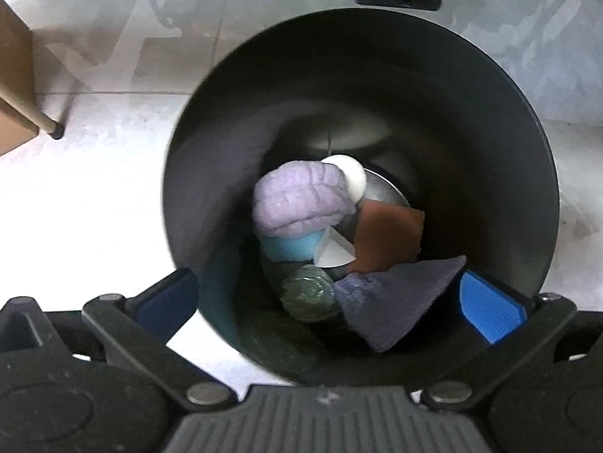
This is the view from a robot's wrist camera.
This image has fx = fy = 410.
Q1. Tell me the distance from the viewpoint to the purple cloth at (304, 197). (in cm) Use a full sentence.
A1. Looking through the camera, the purple cloth at (304, 197) is about 38.4 centimeters away.

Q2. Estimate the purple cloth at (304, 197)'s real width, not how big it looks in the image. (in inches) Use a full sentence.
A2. The width across the purple cloth at (304, 197) works out to 3.9 inches.

